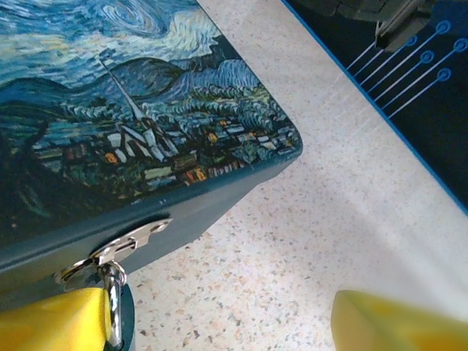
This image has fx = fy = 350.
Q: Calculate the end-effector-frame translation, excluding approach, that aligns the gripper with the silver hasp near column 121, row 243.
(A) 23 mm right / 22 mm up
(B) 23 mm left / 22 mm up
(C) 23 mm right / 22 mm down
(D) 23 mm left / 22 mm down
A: (B)
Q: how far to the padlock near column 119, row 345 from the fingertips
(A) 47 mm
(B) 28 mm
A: (B)
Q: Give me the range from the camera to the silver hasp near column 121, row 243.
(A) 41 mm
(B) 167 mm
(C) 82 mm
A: (C)
